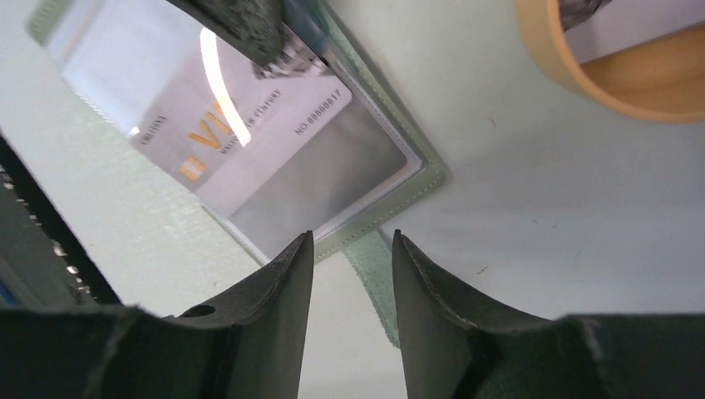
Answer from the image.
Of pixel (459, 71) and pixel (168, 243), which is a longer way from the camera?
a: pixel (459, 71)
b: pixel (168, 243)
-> b
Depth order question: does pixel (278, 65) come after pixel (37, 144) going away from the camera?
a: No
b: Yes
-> a
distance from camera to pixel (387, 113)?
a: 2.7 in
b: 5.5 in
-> b
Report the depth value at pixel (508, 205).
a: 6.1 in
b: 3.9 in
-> a
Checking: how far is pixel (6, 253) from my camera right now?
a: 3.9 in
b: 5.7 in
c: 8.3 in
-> c
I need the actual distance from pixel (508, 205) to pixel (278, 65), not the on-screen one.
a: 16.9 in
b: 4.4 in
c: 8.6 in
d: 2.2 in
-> b
